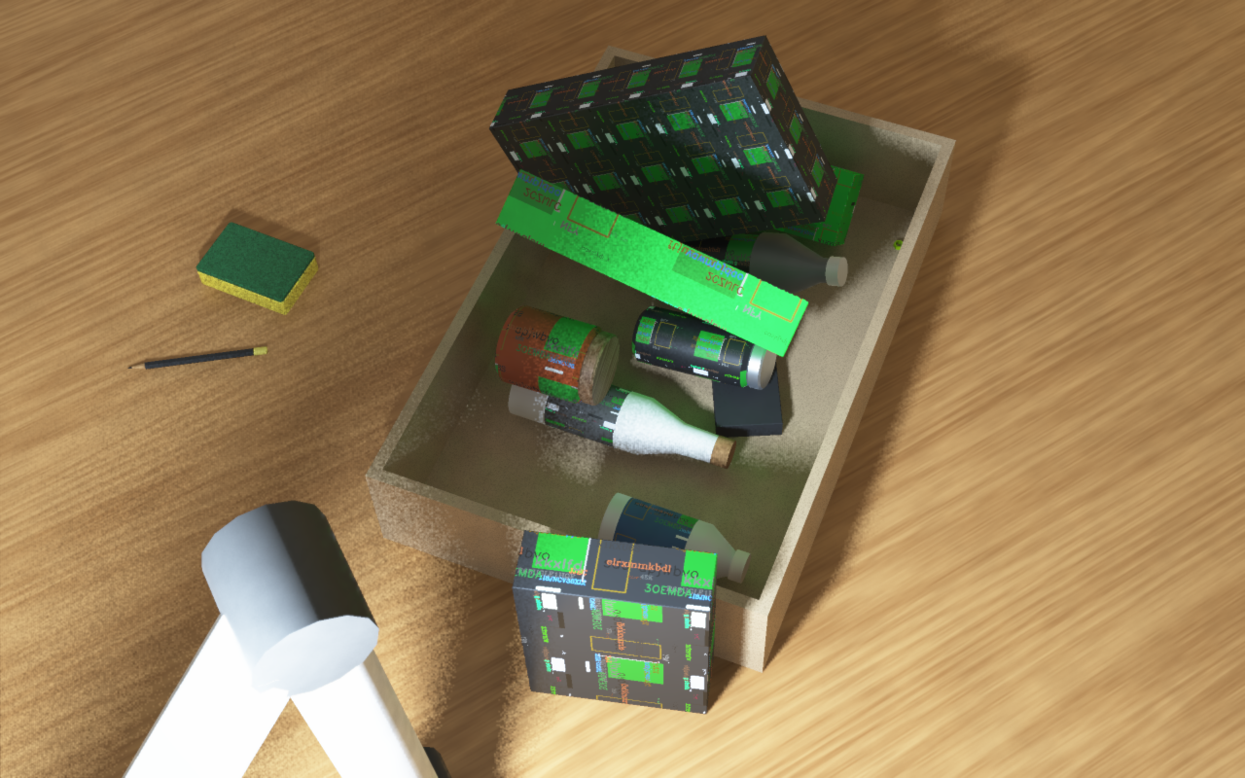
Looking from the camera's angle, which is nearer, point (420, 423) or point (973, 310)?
point (420, 423)

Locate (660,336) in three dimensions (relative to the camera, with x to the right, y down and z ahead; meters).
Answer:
(0.039, -0.053, 1.743)

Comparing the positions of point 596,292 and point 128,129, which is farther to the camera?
point 128,129

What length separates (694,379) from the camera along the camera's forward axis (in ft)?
5.89

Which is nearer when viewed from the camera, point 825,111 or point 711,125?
point 711,125

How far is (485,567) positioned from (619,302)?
1.155ft

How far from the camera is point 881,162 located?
1869 millimetres

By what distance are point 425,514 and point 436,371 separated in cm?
14.4

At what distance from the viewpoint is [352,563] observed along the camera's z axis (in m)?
1.69

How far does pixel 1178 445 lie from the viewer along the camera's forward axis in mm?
1736

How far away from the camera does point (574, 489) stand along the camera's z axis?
1.72m

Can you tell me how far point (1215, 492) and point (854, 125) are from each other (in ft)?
1.75

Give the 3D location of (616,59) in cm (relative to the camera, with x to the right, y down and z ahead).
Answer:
(-0.7, -36.7, 190.3)

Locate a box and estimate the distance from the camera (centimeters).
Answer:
[617, 620], 145.2 centimeters

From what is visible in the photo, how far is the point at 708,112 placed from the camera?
1.62 m

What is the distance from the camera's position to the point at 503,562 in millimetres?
1639

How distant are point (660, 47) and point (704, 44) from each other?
0.175ft

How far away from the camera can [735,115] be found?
1.62 m
